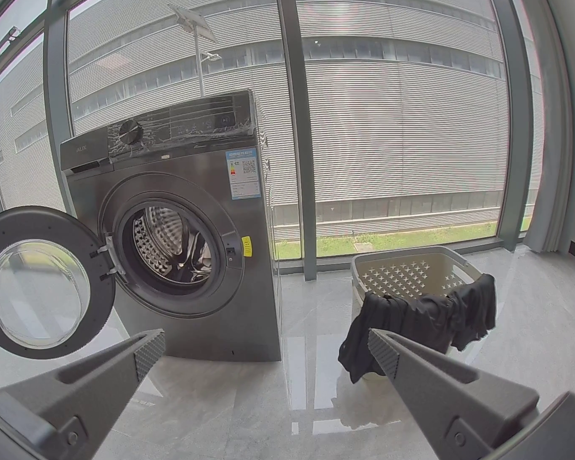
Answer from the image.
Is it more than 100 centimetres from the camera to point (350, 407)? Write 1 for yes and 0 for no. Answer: 0
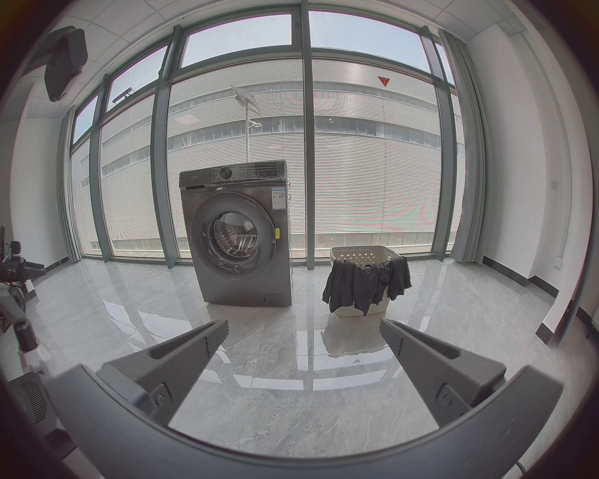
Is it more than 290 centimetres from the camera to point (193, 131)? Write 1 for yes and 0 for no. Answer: 0
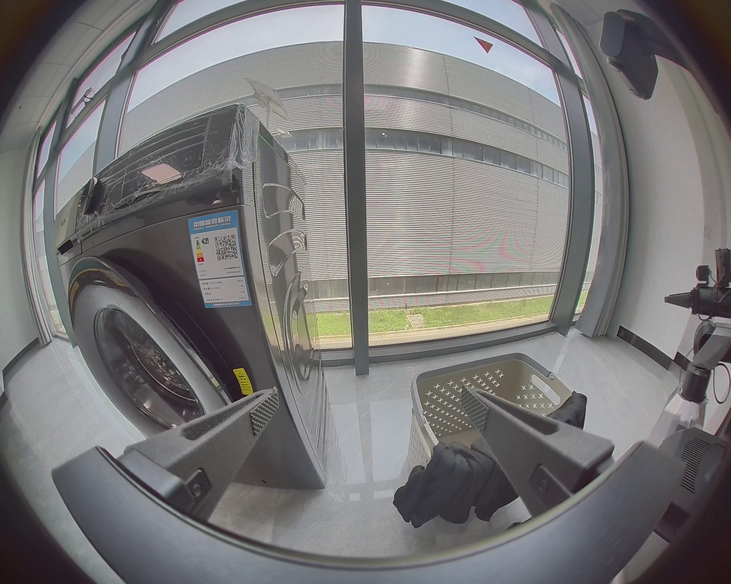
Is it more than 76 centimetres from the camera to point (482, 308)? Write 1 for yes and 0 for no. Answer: 1
